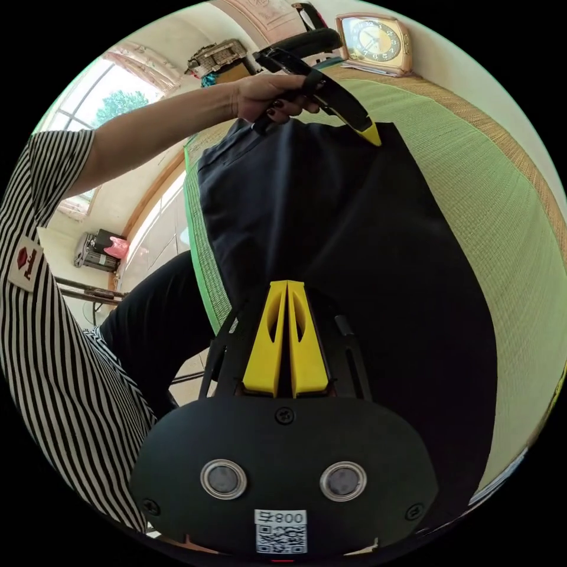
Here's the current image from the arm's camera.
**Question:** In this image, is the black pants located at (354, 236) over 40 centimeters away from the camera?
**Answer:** No.

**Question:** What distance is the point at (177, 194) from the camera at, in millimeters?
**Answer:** 1616 millimeters.

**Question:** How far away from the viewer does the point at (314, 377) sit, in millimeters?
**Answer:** 62 millimeters.

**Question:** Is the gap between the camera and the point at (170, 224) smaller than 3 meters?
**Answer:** Yes.

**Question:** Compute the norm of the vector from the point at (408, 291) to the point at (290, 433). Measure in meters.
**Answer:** 0.140 meters.

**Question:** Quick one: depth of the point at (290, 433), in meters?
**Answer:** 0.039 meters.

